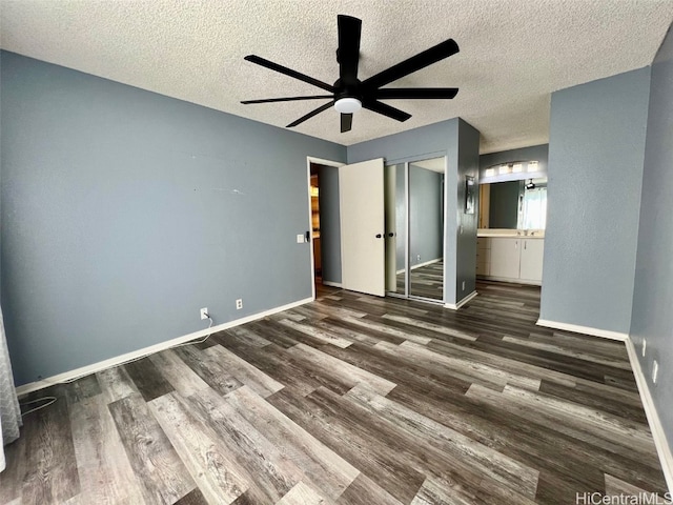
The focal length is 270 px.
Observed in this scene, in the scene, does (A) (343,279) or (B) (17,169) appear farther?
(A) (343,279)

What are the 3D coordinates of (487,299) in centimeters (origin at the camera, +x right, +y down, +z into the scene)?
(228, 71, 404)

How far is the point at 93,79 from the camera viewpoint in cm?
224

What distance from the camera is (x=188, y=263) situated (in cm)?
286

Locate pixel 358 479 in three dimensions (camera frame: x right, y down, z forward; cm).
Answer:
(10, 110, 130)

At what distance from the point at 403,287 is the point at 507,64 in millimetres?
3080

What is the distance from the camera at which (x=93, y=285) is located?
7.54 ft

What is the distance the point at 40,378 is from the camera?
2100 millimetres

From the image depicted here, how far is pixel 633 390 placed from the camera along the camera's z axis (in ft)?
6.16

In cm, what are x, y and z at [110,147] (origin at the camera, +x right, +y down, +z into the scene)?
(-197, -91, 234)

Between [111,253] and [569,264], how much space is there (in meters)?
4.45

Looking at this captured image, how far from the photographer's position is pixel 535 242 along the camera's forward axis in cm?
465

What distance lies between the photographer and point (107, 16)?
164 centimetres

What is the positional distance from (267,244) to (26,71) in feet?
7.99

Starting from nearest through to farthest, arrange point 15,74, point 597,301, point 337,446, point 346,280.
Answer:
point 337,446 < point 15,74 < point 597,301 < point 346,280

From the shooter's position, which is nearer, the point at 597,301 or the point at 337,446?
the point at 337,446

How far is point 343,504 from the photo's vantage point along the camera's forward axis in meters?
1.18

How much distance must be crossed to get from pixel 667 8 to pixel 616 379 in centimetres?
248

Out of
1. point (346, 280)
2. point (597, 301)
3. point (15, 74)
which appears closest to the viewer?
point (15, 74)

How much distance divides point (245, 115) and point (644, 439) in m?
4.19

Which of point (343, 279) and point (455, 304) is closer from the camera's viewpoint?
point (455, 304)

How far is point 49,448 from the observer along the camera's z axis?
5.03 feet

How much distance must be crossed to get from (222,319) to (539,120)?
15.8 ft
